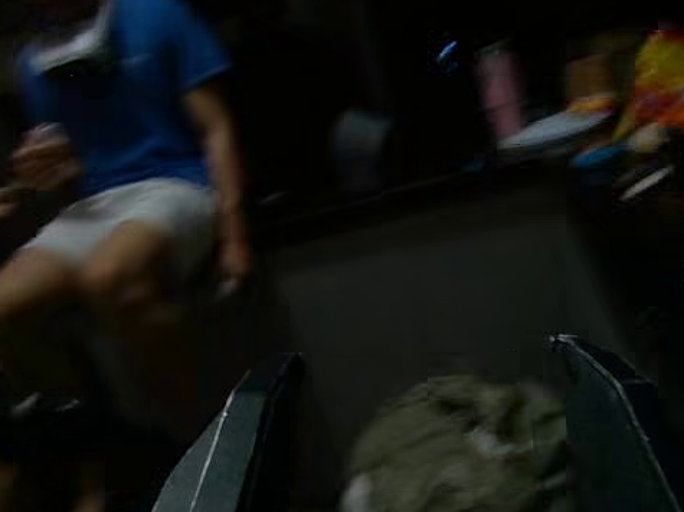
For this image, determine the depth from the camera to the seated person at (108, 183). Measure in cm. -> 112.0 cm
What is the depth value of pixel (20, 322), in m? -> 0.951 m
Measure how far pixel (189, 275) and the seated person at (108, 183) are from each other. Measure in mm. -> 277 mm
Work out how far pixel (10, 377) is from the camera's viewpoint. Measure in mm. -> 957 mm
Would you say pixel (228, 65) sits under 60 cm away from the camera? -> No
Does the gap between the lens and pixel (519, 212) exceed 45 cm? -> Yes
